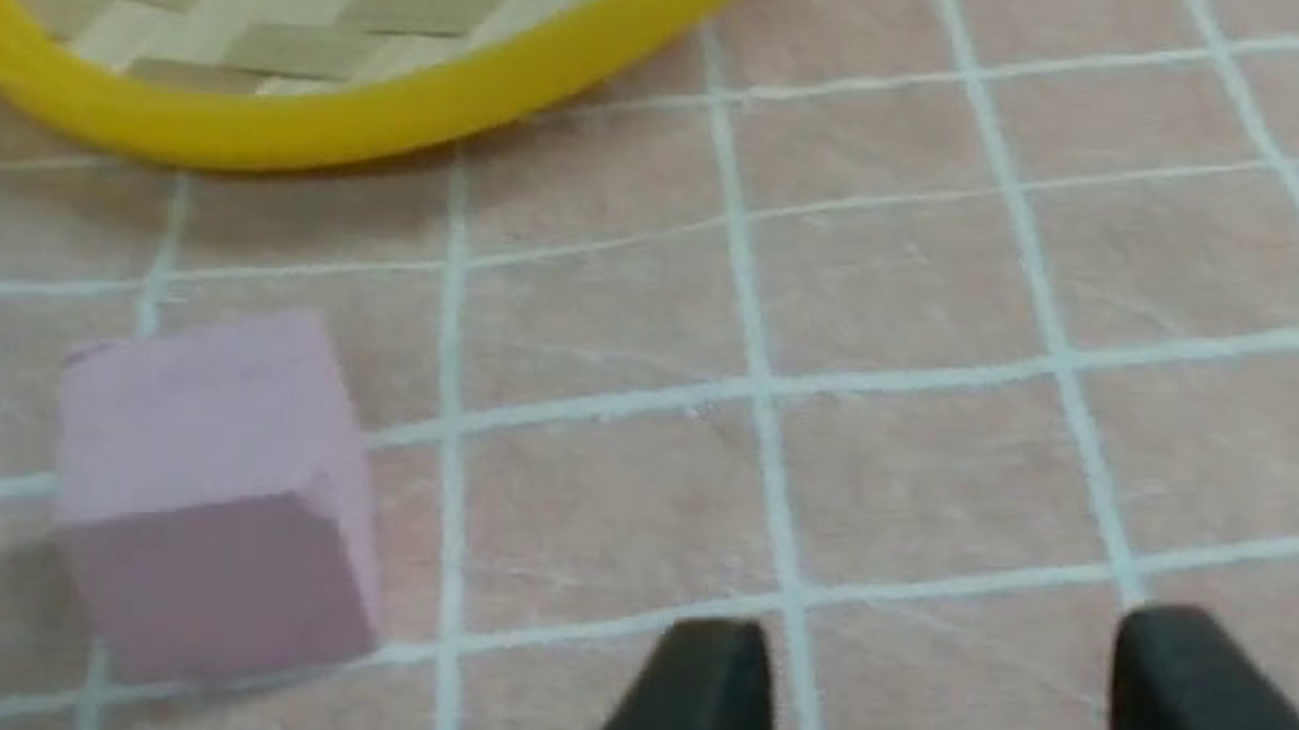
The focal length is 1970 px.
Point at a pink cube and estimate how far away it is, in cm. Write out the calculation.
Position in the image: (216, 506)
Opposite edges: (184, 333), (242, 677)
Span in pixels = sqrt((242 - 184)**2 + (677 - 333)**2) = 349 px
Physical span ~ 4.7 cm
Distance from the camera = focal length * physical span / span in pixels = 1970 * 4.7 / 349 = 26.5 cm
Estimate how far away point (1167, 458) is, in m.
0.296
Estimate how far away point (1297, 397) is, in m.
0.305
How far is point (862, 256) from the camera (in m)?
0.331
